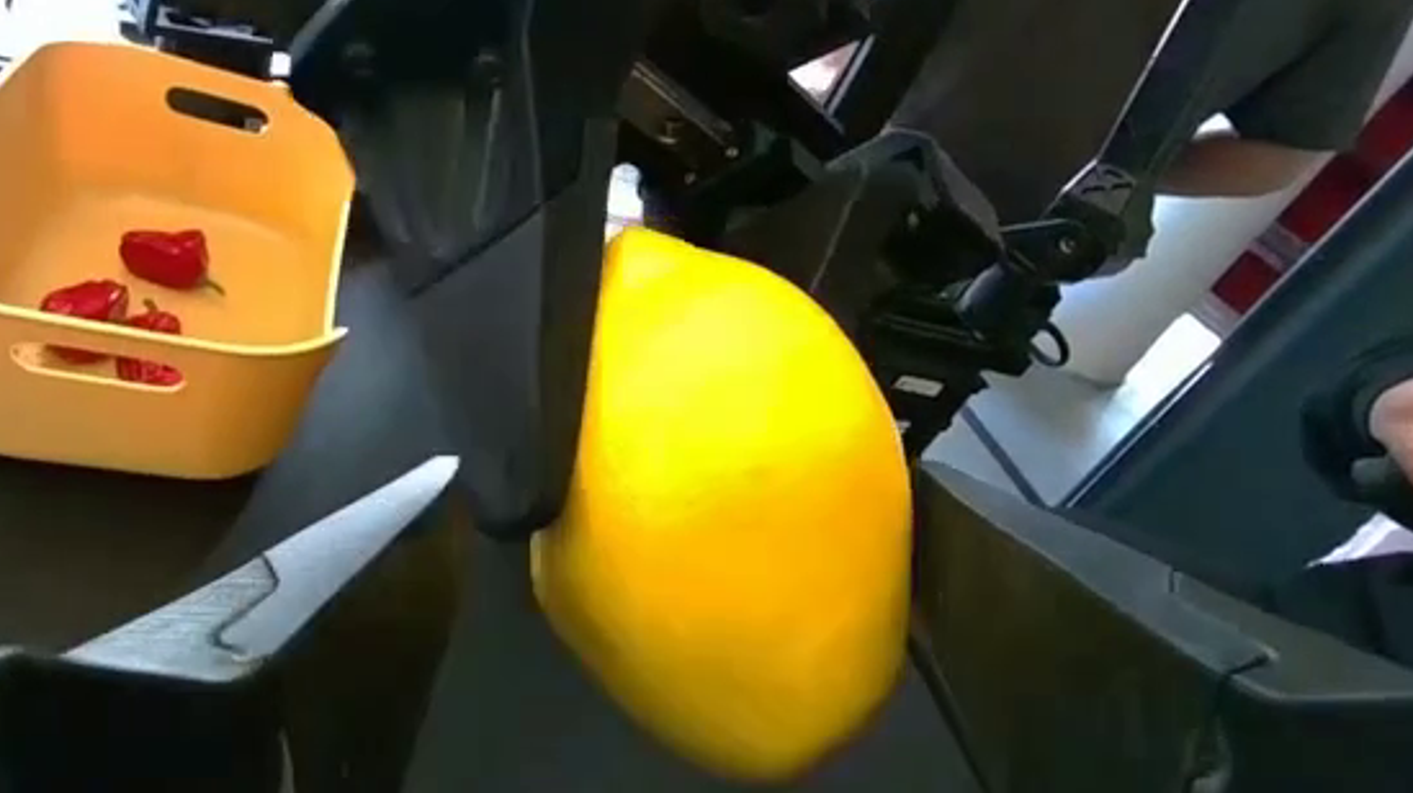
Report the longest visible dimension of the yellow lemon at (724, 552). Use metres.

Roughly 0.055 m at its longest.

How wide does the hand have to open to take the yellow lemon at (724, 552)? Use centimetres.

My estimate is 3.9 cm.

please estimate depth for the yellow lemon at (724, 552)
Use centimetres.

8.8 cm or so.

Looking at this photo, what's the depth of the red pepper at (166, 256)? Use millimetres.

Estimated at 367 mm.

